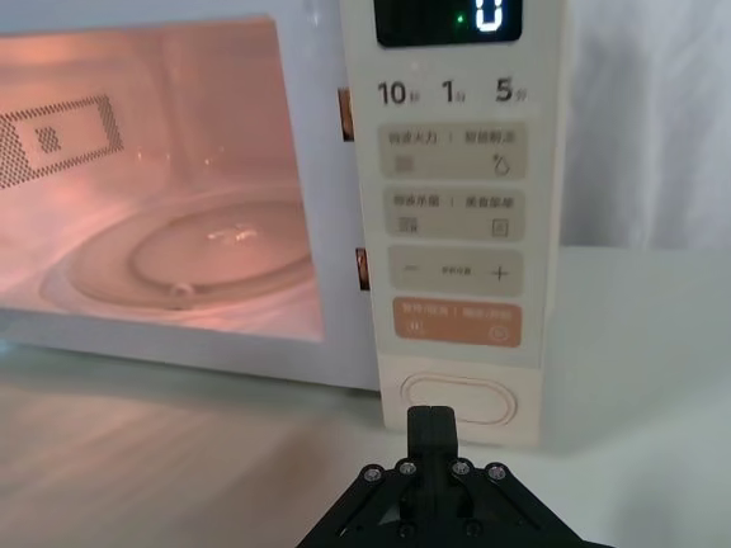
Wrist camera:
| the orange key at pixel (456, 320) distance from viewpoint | 0.23 m |
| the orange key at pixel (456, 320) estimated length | 0.06 m |
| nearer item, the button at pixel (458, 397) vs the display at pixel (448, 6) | the display |
